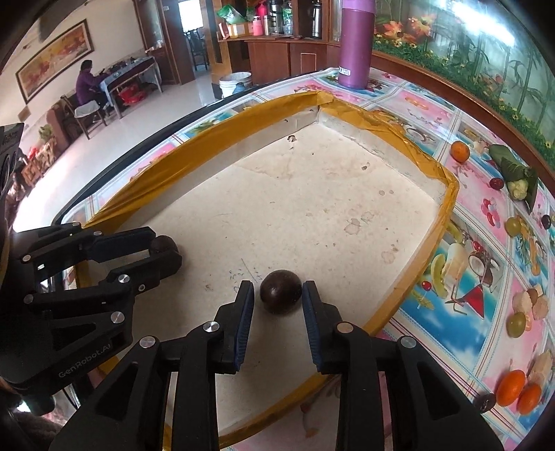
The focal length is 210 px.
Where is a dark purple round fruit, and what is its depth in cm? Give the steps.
Location: (280, 288)
Edges: (266, 309), (293, 273)
Size in pixels = √((293 - 266)² + (309 - 273)²) = 45 px
Physical size ≈ 2.6 cm
Distance from the camera = focal length · physical size / size in pixels = 210 · 2.6 / 45 = 12.1 cm
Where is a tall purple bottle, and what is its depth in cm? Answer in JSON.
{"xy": [353, 58], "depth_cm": 28.0}
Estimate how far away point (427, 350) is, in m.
0.104
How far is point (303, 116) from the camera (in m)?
0.215
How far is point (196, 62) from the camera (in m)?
3.045
